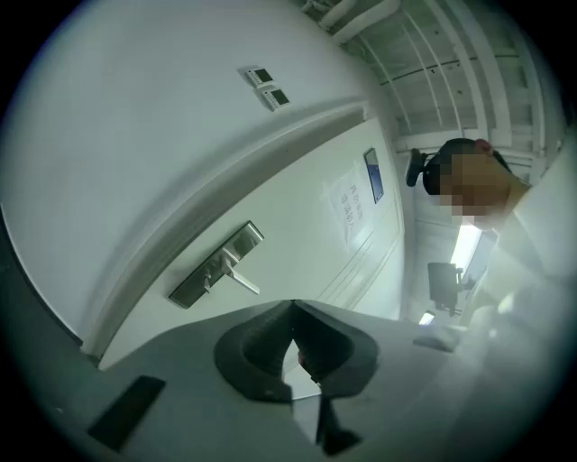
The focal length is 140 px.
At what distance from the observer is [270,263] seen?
46.5cm

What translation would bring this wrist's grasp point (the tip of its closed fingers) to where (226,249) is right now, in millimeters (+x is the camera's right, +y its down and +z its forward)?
(-184, -6, 253)

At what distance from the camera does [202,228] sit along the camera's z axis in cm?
33.7

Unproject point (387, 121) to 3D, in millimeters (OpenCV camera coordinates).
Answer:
(740, -843, 720)

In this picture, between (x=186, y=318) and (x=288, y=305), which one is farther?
(x=186, y=318)

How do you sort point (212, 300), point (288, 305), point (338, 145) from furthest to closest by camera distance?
point (338, 145)
point (212, 300)
point (288, 305)

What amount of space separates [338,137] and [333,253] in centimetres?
51.8

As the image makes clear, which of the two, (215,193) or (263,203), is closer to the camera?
(215,193)

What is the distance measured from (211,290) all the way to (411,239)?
6.273 ft

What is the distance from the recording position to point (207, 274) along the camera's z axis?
0.357m

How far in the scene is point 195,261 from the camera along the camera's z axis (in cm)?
32.9

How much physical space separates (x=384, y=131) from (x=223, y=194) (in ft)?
3.572

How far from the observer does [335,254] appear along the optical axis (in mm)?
640

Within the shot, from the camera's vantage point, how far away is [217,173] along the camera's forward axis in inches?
13.60

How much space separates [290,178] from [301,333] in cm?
42.7

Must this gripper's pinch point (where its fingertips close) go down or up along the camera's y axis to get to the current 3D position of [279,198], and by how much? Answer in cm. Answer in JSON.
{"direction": "up", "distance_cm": 16.3}

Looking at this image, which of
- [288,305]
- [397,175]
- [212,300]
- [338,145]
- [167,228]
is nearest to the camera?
[288,305]

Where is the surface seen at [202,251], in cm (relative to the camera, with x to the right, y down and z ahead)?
(-23.6, 5.0, 33.3)

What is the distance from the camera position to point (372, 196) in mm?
699

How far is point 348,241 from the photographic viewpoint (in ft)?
2.202

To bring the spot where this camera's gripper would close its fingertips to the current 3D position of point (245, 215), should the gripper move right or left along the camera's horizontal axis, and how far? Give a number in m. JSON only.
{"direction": "left", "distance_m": 0.134}

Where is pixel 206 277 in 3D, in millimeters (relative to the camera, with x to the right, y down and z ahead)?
(-243, 132, 358)

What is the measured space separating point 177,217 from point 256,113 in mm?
411

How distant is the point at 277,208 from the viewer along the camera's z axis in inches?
16.99

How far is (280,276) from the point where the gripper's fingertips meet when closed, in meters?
0.410

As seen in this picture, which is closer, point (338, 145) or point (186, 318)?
point (186, 318)

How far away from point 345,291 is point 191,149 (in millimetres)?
1001
